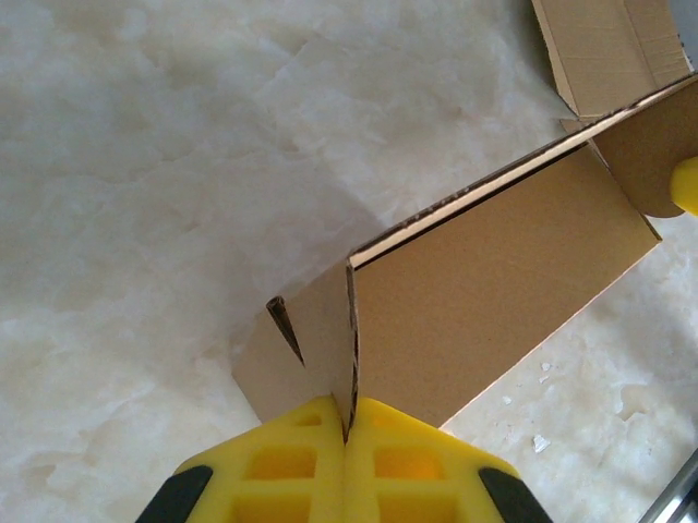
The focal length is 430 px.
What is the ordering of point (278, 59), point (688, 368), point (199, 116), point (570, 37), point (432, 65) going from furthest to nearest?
point (570, 37), point (688, 368), point (432, 65), point (278, 59), point (199, 116)

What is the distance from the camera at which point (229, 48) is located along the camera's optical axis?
0.290m

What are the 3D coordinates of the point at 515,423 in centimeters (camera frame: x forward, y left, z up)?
(31.3, -12.7, -11.6)

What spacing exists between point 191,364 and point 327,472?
197 mm

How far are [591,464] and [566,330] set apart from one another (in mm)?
104

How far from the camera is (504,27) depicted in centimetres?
40.0

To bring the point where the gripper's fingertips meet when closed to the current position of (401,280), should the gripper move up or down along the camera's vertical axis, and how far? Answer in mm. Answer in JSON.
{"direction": "up", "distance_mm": 29}

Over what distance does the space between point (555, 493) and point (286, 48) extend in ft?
1.245

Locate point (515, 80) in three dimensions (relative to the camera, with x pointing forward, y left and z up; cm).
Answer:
(39.1, -15.9, 17.0)

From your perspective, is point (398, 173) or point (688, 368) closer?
point (398, 173)

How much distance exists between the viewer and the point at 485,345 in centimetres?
13.2

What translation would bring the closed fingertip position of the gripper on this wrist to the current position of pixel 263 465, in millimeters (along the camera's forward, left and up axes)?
(-23, 14, 1)

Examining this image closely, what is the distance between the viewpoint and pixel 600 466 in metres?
0.334

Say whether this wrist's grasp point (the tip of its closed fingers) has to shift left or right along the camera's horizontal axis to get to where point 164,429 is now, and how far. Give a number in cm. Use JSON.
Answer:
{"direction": "left", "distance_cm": 9.6}

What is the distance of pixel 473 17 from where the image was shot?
1.270 ft

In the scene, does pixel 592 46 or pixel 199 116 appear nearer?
pixel 199 116

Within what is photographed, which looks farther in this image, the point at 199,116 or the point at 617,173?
the point at 199,116

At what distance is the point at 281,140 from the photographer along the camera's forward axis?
0.290 meters

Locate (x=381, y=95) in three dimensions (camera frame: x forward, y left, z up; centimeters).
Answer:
(32.9, -3.0, 13.1)

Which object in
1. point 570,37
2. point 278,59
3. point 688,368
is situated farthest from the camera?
point 570,37

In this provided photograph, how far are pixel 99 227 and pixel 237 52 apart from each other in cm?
14.9

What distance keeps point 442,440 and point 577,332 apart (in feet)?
1.099

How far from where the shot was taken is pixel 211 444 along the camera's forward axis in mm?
235

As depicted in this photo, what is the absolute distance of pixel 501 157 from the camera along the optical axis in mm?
363

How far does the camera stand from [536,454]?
31.3 centimetres

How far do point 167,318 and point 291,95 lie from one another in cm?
17.2

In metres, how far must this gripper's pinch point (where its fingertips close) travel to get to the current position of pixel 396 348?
0.038
